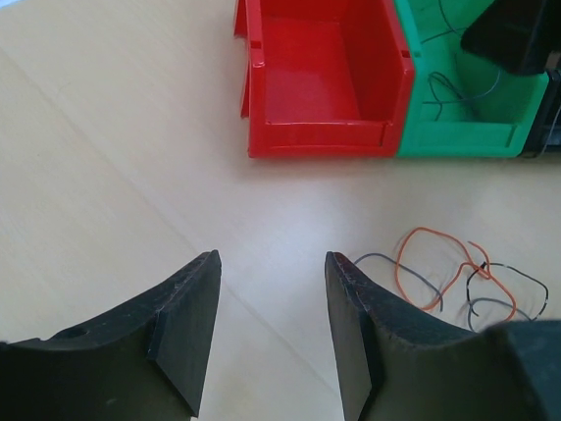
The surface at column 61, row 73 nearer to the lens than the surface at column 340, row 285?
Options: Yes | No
No
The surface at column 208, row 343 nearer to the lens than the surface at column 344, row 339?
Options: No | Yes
No
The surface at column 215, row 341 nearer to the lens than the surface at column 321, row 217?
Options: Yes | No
Yes
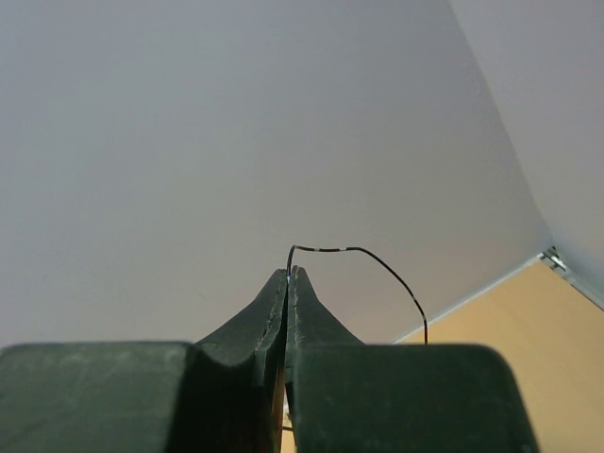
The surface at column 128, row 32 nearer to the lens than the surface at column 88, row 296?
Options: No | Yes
Yes
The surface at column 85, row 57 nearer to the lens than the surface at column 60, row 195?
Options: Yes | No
Yes
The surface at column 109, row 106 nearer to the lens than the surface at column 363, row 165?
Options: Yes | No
Yes
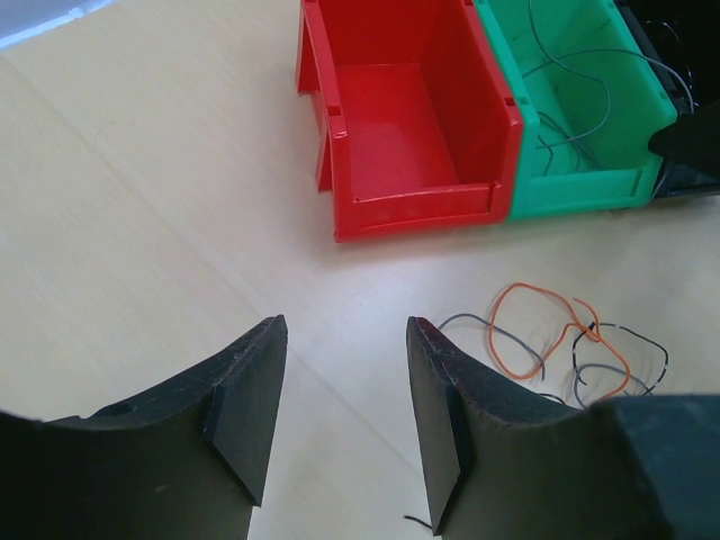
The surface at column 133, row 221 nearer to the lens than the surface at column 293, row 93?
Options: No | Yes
Yes
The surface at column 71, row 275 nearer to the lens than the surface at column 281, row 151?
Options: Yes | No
Yes
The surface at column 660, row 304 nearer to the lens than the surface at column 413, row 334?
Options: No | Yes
No
